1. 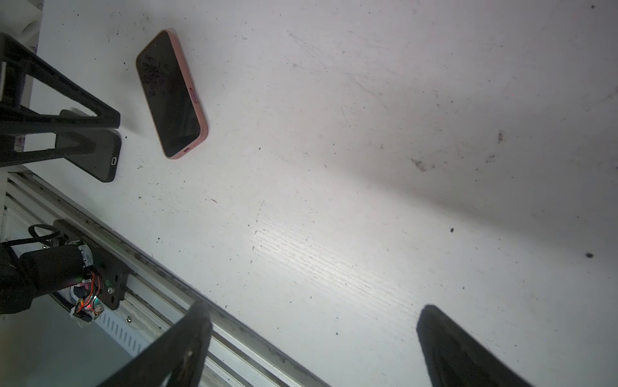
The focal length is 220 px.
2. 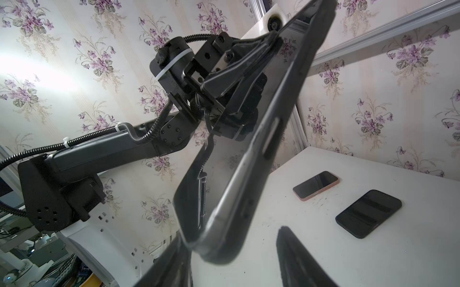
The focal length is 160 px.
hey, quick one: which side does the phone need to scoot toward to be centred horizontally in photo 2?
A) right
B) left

B) left

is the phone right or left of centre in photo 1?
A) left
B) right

A) left

